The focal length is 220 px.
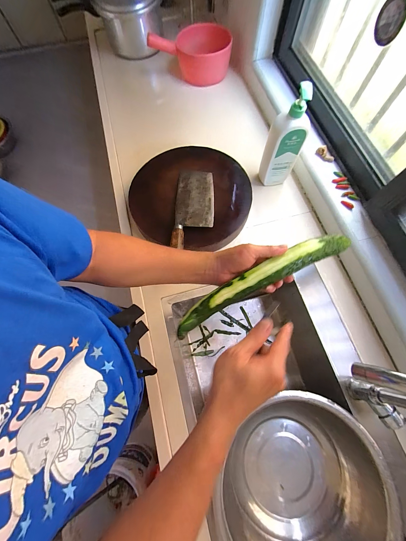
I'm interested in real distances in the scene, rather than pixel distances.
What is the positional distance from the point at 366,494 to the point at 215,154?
3.111 feet

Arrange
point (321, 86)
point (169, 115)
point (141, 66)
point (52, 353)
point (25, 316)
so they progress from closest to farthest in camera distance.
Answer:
point (25, 316) → point (52, 353) → point (321, 86) → point (141, 66) → point (169, 115)

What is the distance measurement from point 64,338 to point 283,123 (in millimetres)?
634

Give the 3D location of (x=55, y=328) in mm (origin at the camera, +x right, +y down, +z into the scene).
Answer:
(-150, 58, 222)

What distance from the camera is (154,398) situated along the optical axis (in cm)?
51.3

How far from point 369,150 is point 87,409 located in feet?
2.665

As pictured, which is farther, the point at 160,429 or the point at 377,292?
the point at 377,292

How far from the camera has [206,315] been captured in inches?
14.38

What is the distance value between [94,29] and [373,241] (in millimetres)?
1321

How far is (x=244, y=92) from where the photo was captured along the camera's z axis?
0.895 meters

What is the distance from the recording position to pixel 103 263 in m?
0.367

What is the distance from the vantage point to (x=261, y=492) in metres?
0.542

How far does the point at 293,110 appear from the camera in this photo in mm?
522

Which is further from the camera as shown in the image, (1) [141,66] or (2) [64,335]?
(1) [141,66]

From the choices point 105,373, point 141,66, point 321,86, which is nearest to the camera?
point 105,373

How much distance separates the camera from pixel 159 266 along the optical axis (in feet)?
1.252

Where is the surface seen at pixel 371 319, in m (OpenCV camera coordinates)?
(0.440, 0.127, 0.573)

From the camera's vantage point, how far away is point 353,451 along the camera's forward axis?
0.507 m

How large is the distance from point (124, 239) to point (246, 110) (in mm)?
916

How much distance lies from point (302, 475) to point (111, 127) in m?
1.178

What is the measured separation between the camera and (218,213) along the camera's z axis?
61.8cm

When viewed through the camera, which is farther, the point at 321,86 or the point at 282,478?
the point at 321,86

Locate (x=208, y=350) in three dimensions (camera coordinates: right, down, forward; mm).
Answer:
(19, 272, 742)
